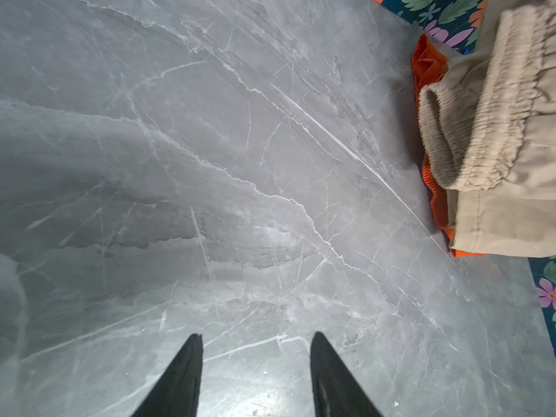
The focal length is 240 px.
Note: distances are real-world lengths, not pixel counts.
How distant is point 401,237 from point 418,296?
2.61 inches

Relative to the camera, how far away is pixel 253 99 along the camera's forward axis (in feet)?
0.697

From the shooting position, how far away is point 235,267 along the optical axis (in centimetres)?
17.4

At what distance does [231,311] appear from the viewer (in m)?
0.166

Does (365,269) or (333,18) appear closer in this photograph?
(365,269)

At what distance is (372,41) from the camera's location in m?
0.344

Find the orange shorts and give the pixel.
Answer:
(427, 67)

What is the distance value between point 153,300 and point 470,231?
1.119ft

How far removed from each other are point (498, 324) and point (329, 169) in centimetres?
36.7

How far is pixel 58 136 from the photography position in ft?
0.425

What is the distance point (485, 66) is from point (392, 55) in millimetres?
135

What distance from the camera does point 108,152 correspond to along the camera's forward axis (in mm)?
142

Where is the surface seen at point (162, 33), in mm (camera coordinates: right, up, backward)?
(-91, 127, -177)

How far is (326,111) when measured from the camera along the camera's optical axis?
0.863 ft

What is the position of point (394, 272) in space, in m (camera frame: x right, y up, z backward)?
(0.127, -0.066, -0.272)

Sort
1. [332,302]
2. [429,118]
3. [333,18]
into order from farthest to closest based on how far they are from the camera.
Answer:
[333,18] > [429,118] > [332,302]

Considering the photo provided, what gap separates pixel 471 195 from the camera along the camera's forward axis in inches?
11.59

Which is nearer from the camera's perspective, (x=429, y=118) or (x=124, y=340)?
(x=124, y=340)
